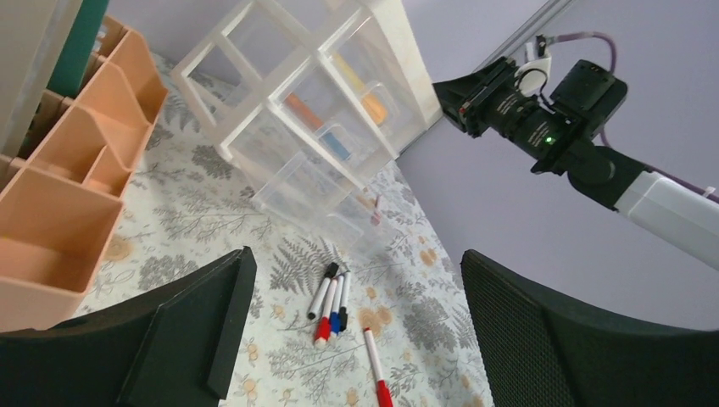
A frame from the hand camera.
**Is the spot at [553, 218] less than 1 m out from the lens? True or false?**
true

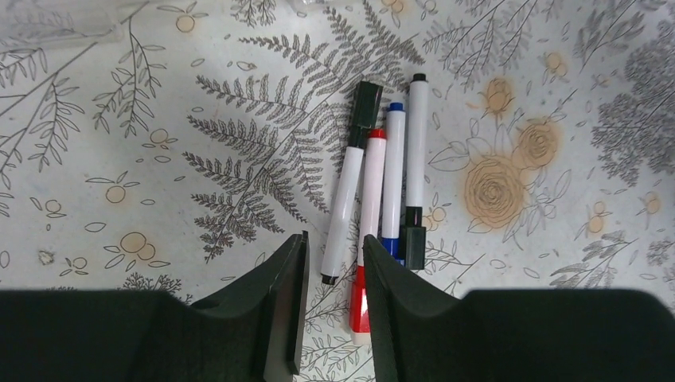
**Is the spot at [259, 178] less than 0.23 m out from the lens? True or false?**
true

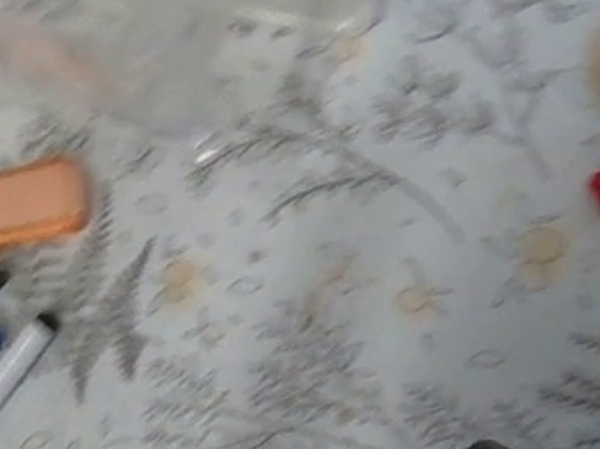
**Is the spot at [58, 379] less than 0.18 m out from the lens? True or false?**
false

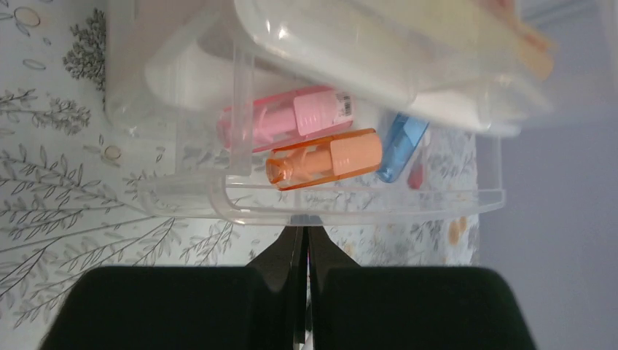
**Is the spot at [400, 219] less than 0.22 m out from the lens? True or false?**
false

